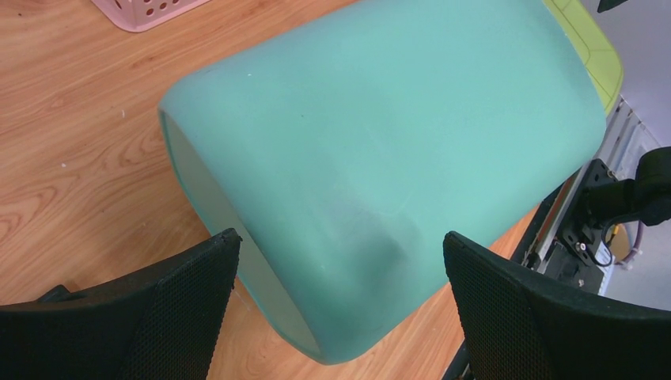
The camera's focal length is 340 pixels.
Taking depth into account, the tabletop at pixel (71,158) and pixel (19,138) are 37 millimetres apart.
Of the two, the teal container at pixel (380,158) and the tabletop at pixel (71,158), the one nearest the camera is the teal container.
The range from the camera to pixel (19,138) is 269 millimetres.
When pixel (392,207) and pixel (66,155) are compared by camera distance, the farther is pixel (66,155).
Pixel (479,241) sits 194 millimetres from the camera.
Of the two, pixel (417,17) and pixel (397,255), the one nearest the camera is pixel (397,255).
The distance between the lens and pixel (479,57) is 208 millimetres.
